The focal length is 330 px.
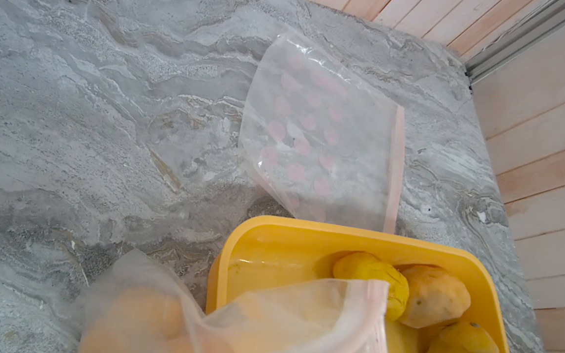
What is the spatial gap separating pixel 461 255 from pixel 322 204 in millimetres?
159

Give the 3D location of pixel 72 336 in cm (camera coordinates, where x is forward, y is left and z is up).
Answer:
(22.7, 16.9, -12.0)

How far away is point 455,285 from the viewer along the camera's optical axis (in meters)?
0.41

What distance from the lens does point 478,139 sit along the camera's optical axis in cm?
65.9

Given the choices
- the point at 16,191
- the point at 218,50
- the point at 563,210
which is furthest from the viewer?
the point at 563,210

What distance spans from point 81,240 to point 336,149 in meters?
0.33

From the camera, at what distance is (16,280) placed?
8.66 inches

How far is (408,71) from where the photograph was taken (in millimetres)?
620

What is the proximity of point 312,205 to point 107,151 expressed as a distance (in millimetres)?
239

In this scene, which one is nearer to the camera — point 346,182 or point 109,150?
point 109,150

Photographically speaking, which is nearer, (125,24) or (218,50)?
(125,24)

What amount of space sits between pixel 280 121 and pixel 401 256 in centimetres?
20.0

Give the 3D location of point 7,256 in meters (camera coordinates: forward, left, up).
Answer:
(0.222, 0.219, -0.058)

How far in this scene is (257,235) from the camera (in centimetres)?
29.7

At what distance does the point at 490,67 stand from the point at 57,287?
80.8 centimetres

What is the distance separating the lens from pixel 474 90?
77.2 centimetres

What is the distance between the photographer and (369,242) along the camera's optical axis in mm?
351

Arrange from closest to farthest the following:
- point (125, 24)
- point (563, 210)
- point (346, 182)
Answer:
point (125, 24) → point (346, 182) → point (563, 210)

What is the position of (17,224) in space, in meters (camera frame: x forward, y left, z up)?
(0.235, 0.218, -0.036)

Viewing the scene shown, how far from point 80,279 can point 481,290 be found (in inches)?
16.86

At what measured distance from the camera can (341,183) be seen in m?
0.45

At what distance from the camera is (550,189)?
658 mm

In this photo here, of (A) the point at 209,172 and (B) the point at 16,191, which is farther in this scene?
(A) the point at 209,172
